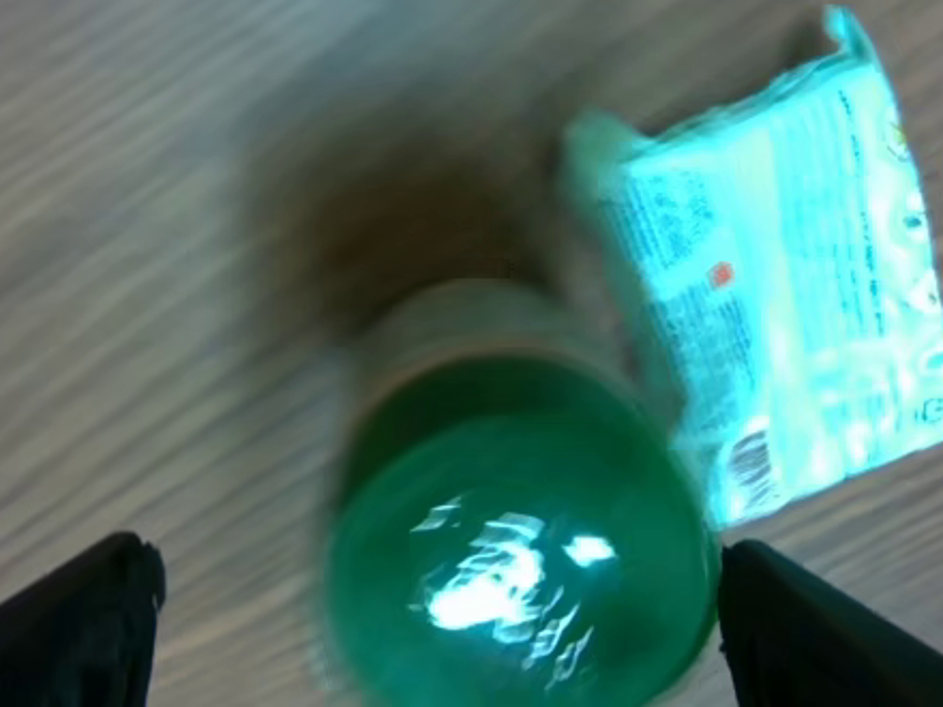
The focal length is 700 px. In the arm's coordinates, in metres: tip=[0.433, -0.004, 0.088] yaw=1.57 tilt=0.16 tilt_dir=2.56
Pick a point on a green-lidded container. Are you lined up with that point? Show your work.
Green-lidded container: pixel (519, 592)
Spot straight below the gripper: (452, 570)
Error right in the picture ≈ 0.010 m
Error up in the picture ≈ -0.004 m
Picture right, in the arm's axes = (cos(yaw), sin(yaw)) = (cos(1.57), sin(1.57)) = (0.001, 1.000)
Picture up, in the arm's axes = (-sin(yaw), cos(yaw)) = (-1.000, 0.001)
Move = error right × picture right + error up × picture up = 0.010 × (0.001, 1.000) + (-0.004) × (-1.000, 0.001) = (0.004, 0.010) m
New position = tip + move = (0.433, -0.004) + (0.004, 0.010) = (0.437, 0.006) m
Distance to move = √(0.004² + 0.010²) = 0.011 m
Lined up (within 0.02 m)? 0.011 < 0.02, so yes
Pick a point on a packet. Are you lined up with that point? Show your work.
Packet: pixel (753, 211)
Spot straight below the gripper: (452, 570)
Error right in the picture ≈ 0.071 m
Error up in the picture ≈ 0.039 m
Picture right, in the arm's axes = (cos(yaw), sin(yaw)) = (cos(1.57), sin(1.57)) = (0.001, 1.000)
Picture up, in the arm's axes = (-sin(yaw), cos(yaw)) = (-1.000, 0.001)
Move = error right × picture right + error up × picture up = 0.071 × (0.001, 1.000) + 0.039 × (-1.000, 0.001) = (-0.039, 0.071) m
New position = tip + move = (0.433, -0.004) + (-0.039, 0.071) = (0.394, 0.067) m
Distance to move = √((-0.039)² + 0.071²) = 0.081 m
Lined up (within 0.02 m)? 0.081 ≥ 0.02, so no
